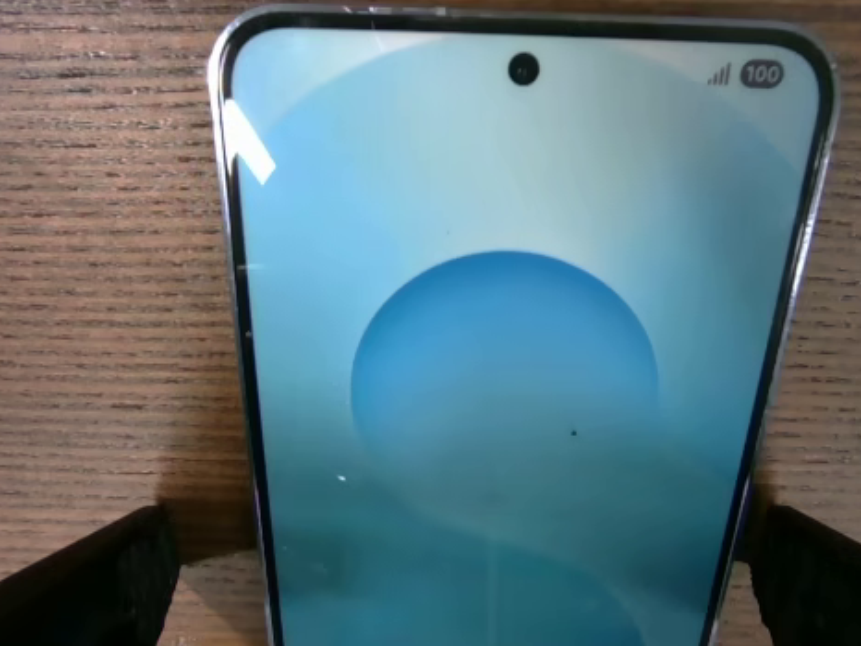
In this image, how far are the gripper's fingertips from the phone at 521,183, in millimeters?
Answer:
56 millimeters
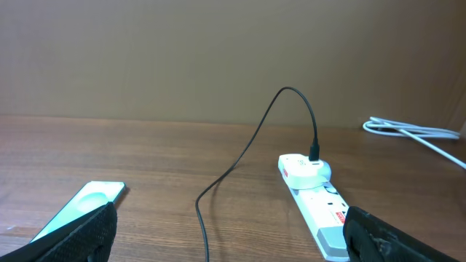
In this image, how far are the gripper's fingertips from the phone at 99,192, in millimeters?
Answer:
351 millimeters
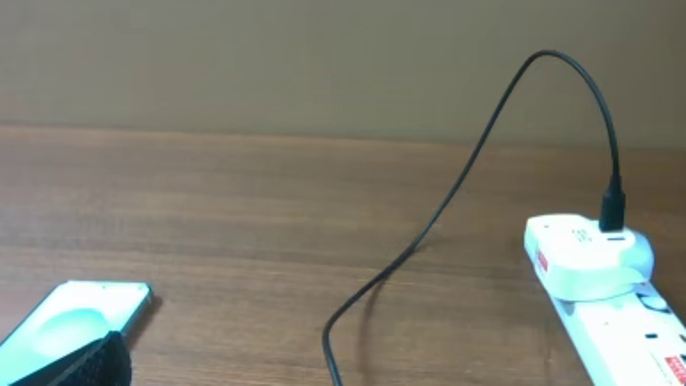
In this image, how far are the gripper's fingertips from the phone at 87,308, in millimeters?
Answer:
350 millimeters
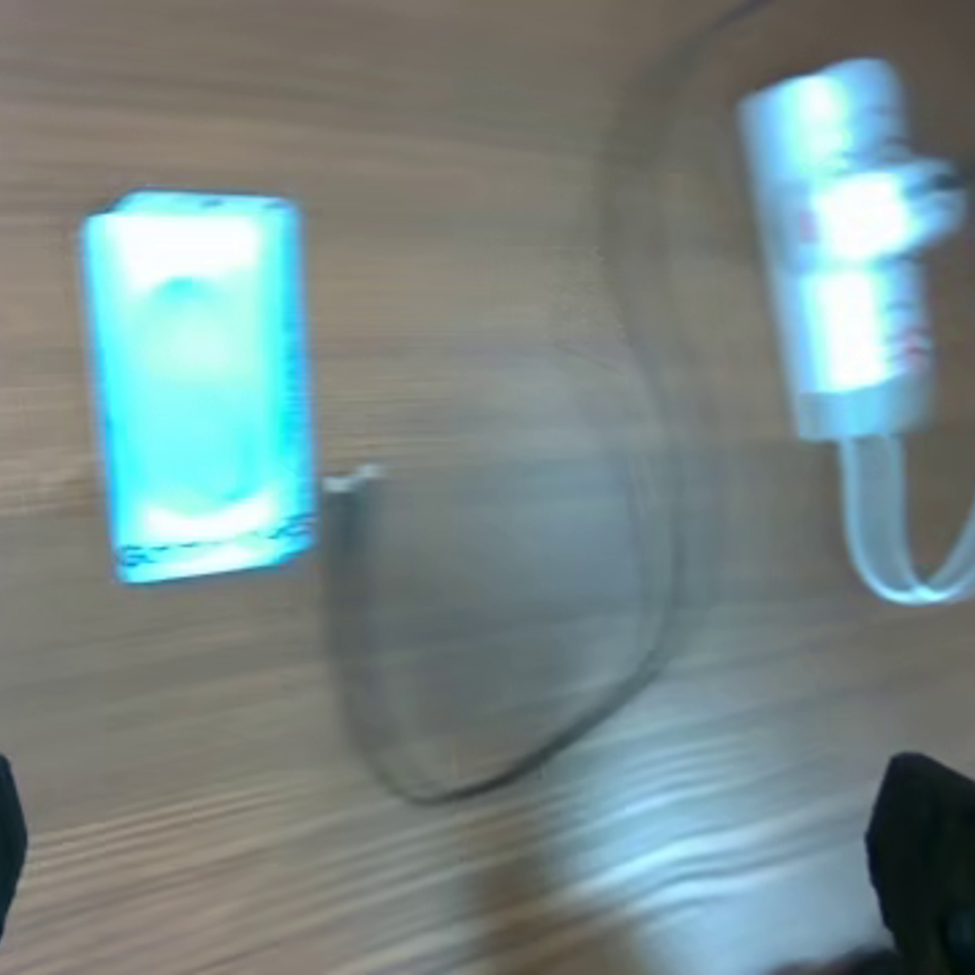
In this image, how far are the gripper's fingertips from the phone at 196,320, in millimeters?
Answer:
293 millimeters
